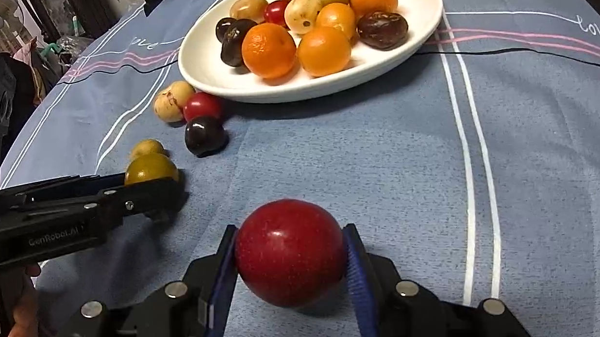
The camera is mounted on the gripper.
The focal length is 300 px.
The orange near (268, 45) and the round dark-red fruit near (290, 250) differ in depth, and the closer of them is the round dark-red fruit.
Seen from the camera, the yellow fruit near (146, 167) lies at a depth of 0.178 meters.
Width-wise, the round dark-red fruit near (290, 250) comes in at 0.038 meters.
